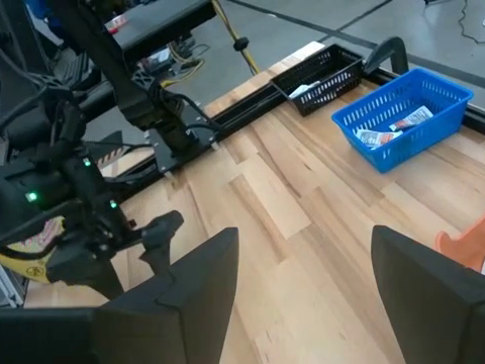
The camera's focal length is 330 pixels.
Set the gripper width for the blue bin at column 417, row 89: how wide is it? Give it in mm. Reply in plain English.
The real-world width of the blue bin at column 417, row 89 is close to 156mm.
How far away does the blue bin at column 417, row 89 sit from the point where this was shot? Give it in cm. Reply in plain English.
From the lens, the blue bin at column 417, row 89 is about 49.7cm away.
